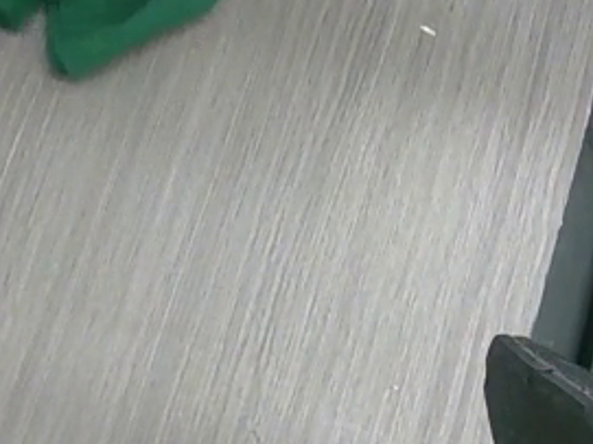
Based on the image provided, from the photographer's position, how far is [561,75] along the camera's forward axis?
47.5 centimetres

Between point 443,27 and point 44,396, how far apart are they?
0.287 m

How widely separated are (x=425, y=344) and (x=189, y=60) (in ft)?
0.637

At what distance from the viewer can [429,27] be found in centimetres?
47.7

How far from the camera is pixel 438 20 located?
0.478m

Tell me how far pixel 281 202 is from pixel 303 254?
3.0 centimetres

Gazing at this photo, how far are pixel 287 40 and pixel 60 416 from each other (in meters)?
0.229

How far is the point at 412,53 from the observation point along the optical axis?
1.548 ft

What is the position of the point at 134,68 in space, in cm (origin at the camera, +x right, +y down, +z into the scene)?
(-8.7, -8.2, 45.7)

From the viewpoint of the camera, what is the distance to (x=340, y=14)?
1.557ft

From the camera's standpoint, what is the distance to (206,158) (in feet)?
1.471

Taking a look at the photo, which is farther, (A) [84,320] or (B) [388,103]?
(B) [388,103]

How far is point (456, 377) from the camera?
431mm

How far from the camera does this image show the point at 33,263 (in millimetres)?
428

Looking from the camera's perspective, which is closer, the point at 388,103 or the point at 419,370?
the point at 419,370

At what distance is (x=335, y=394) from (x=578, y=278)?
14.2 centimetres

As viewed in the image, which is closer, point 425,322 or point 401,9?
point 425,322

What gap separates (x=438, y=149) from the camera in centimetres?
45.9

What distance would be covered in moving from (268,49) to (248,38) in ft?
0.040

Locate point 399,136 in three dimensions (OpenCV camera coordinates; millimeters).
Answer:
(54, -45, 459)

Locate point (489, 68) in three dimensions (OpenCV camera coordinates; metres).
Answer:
(0.104, -0.083, 0.473)
